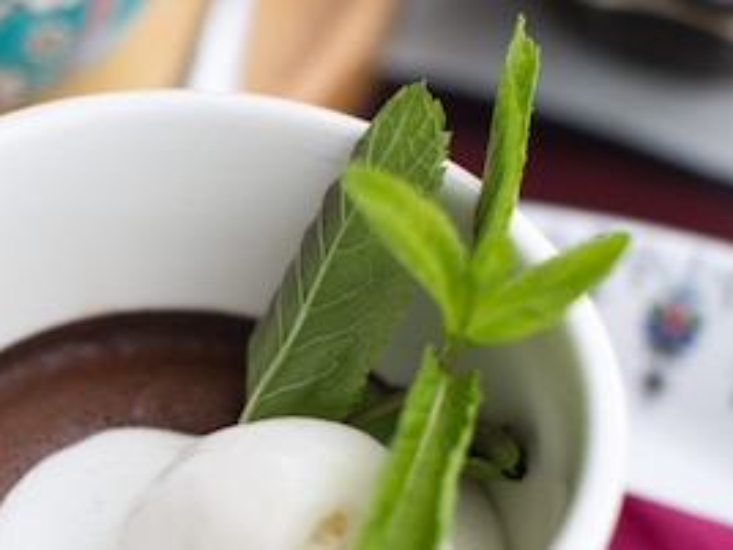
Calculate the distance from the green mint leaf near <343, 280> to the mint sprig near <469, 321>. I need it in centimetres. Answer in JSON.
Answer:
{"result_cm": 2.4}
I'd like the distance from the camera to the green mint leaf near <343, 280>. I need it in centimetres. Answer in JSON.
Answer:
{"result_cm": 32.8}
